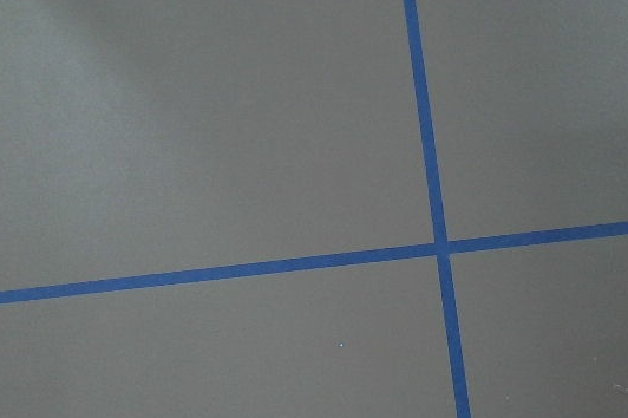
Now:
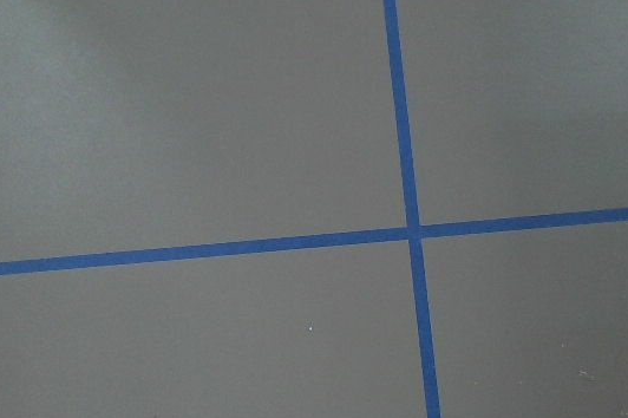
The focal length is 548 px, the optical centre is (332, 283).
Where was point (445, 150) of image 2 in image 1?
[472, 165]
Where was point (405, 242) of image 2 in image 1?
[433, 258]
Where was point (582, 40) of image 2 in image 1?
[609, 49]
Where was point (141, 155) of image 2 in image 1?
[173, 179]
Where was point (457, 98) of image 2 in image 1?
[482, 112]
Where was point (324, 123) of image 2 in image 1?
[350, 142]
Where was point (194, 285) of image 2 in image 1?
[227, 304]
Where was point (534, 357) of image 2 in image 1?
[566, 370]
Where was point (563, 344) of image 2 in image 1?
[596, 357]
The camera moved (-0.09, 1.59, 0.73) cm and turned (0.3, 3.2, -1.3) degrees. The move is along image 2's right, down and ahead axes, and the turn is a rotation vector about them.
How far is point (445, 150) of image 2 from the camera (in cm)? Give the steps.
Same point in image 1: (472, 165)
Lens distortion: small
Corrected for the turn = (472, 165) rotated by (-0.3, -3.2, 1.3) degrees = (442, 172)
Shift in y = 172 - 150 = 22 px
Pixels from centre = 172 - 283 = -111 px
Depth = (focal length * move down - pixels from centre * move ahead) / shift = (548 * 1.59 - (-111) * 0.73) / 22 = (871.32 - (-81.03)) / 22 = 952.35 / 22 = 43.3 cm
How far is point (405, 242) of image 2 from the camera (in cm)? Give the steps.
Same point in image 1: (433, 258)
Lens distortion: small
Corrected for the turn = (433, 258) rotated by (-0.3, -3.2, 1.3) degrees = (402, 263)
Shift in y = 263 - 242 = 21 px
Pixels from centre = 263 - 283 = -20 px
Depth = (focal length * move down - pixels from centre * move ahead) / shift = (548 * 1.59 - (-20) * 0.73) / 21 = (871.32 - (-14.6)) / 21 = 885.92 / 21 = 42.2 cm
